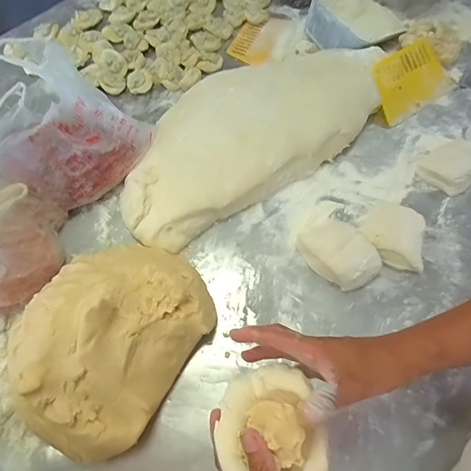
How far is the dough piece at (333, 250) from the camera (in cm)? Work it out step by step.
Edges: (310, 225), (367, 283)
Physical size: about 12.7 cm
Size in the image = sqrt((367 - 310)^2 + (283 - 225)^2) = 81 px
Focal length: about 390 px
Depth = focal length * physical size / size in the image = 390 * 12.7 / 81 = 61.1 cm
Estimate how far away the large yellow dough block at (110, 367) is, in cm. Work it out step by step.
Edges: (177, 255), (49, 443)
Physical size: about 30.8 cm
Size in the image = sqrt((177 - 49)^2 + (443 - 255)^2) = 227 px
Depth = focal length * physical size / size in the image = 390 * 30.8 / 227 = 52.9 cm
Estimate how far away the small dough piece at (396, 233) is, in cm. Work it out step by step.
Edges: (392, 202), (392, 267)
Physical size: about 10.5 cm
Size in the image = 267 - 202 = 65 px
Depth = focal length * physical size / size in the image = 390 * 10.5 / 65 = 63.0 cm
